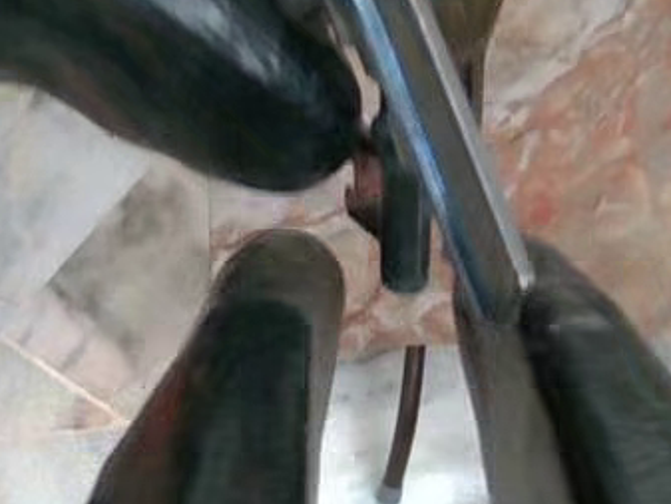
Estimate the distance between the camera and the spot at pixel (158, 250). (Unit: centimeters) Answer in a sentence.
Along the camera's viewing axis, the spot at pixel (158, 250) is 109.3 centimeters out.
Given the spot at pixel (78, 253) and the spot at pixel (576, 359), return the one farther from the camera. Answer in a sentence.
For the spot at pixel (78, 253) versus the spot at pixel (576, 359), the deeper object is the spot at pixel (78, 253).
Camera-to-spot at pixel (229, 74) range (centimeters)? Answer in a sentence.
From where the picture was taken, the spot at pixel (229, 74) is about 7.8 centimeters away.
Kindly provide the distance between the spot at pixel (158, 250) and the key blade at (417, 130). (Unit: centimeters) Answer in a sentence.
The distance of the spot at pixel (158, 250) from the key blade at (417, 130) is about 104.7 centimeters.
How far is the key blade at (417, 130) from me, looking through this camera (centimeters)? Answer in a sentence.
The depth of the key blade at (417, 130) is 7.5 centimeters.
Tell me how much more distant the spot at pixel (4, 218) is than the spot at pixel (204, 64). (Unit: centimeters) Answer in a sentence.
The extra depth of the spot at pixel (4, 218) over the spot at pixel (204, 64) is 102.9 centimeters.
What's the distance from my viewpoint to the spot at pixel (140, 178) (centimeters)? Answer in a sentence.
Seen from the camera, the spot at pixel (140, 178) lies at a depth of 117.6 centimeters.
